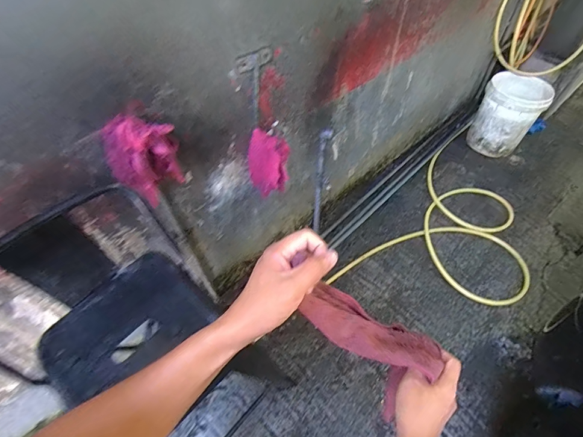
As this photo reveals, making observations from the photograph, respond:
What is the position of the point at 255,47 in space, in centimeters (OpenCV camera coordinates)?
(-9.0, -42.2, 83.2)

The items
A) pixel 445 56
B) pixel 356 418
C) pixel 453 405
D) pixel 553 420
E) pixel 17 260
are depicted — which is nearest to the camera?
pixel 453 405

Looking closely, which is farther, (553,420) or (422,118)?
(422,118)

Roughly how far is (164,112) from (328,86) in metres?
0.590

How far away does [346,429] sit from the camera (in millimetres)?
1217

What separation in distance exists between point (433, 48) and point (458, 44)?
0.864ft

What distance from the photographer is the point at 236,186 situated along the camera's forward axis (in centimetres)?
110.0

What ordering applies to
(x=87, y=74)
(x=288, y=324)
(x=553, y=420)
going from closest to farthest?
(x=87, y=74)
(x=553, y=420)
(x=288, y=324)

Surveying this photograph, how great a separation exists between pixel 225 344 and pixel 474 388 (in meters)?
1.344

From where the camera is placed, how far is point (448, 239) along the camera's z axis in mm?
1677

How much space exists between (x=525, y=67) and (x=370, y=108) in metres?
1.297

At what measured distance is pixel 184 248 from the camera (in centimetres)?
108.3

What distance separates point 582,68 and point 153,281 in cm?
251.1

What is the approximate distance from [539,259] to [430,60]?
1066 millimetres

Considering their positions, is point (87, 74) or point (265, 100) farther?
point (265, 100)

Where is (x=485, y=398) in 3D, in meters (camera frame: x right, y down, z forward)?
(0.736, 0.684, 1.277)

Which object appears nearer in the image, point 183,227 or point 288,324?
point 183,227

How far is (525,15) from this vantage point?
1.834m

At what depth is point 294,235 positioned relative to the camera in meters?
0.368

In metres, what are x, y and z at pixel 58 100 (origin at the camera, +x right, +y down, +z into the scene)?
(-0.426, -0.215, 0.615)

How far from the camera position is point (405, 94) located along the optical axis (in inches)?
61.78

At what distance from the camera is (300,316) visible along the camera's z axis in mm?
1434

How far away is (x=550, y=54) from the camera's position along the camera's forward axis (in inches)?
75.06
